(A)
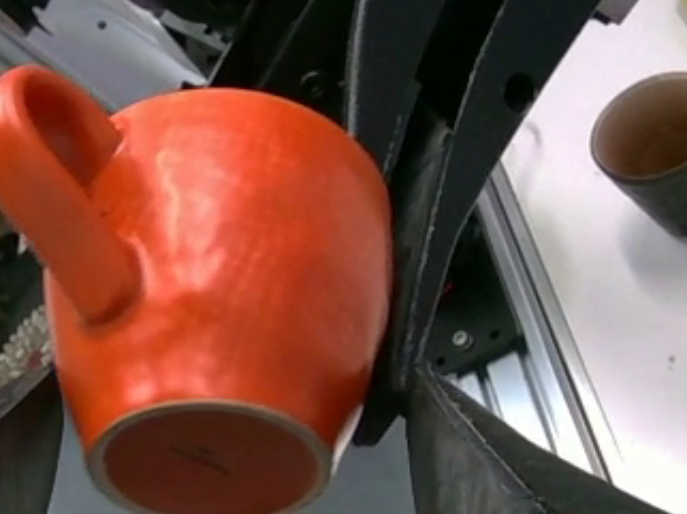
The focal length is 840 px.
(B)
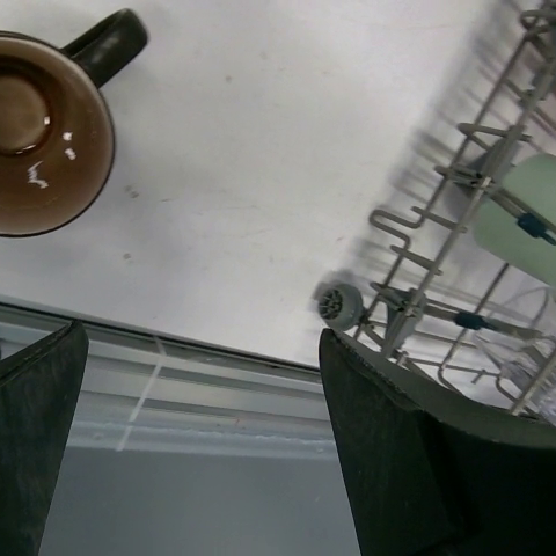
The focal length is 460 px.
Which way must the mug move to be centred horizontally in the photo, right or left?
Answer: Right.
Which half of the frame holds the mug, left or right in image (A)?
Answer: Left.
